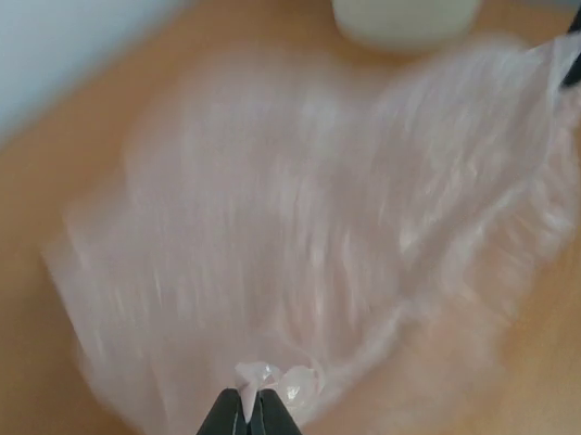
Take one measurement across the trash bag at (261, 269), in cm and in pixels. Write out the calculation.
Physical size ~ 46.5 cm
Opposite edges: (56, 282), (556, 252)
Size in pixels = sqrt((556 - 56)**2 + (282 - 252)**2) = 501 px
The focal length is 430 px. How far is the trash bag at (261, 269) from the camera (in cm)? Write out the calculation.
Distance from the camera = focal length * physical size / size in pixels = 430 * 46.5 / 501 = 39.9 cm
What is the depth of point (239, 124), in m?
0.49
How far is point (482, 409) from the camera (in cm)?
31.8
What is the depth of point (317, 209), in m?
0.40
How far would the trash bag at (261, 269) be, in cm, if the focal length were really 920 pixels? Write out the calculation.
Distance from the camera = focal length * physical size / size in pixels = 920 * 46.5 / 501 = 85.4 cm
